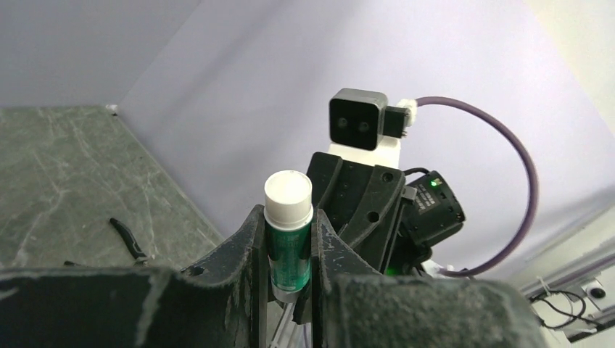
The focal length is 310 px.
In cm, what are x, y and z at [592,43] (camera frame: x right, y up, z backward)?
(64.3, 29.8, -69.9)

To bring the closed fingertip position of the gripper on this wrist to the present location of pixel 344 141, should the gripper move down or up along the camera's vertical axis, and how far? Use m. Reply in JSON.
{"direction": "up", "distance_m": 0.046}

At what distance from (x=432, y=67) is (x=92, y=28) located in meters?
0.696

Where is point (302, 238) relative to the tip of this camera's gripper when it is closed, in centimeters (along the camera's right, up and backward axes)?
(0.4, -0.7, 2.7)

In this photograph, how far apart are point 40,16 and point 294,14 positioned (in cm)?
46.5

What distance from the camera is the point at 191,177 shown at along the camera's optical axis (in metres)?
0.855

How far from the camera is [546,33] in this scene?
0.663 m

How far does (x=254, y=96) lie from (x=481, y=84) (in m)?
0.526

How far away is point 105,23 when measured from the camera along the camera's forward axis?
0.595 m

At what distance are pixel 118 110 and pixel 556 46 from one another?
107.3 cm

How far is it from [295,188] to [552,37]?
0.874m

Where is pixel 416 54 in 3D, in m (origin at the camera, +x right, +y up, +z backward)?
(0.245, 0.272, -0.695)

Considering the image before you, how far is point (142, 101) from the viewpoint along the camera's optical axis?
83.1 centimetres

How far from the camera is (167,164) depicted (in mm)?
860

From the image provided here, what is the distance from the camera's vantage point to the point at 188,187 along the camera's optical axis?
863 millimetres

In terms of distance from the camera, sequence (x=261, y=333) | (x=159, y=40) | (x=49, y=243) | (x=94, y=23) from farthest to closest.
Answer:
(x=159, y=40)
(x=94, y=23)
(x=49, y=243)
(x=261, y=333)

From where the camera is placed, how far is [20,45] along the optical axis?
1.671ft

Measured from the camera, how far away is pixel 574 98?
27.04 inches

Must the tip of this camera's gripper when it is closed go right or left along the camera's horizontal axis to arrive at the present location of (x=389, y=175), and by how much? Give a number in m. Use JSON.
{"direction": "right", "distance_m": 0.064}

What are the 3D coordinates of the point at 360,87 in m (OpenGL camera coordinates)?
(0.124, 0.206, -0.726)

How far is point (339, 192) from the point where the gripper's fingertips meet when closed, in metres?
0.088

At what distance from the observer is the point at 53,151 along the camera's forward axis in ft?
1.957

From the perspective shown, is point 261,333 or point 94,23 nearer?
point 261,333

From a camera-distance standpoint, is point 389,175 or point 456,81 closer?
point 389,175

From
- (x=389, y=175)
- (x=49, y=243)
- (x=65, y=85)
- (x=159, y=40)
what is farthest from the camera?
(x=159, y=40)

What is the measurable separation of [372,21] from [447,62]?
190 millimetres

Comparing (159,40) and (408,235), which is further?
(159,40)
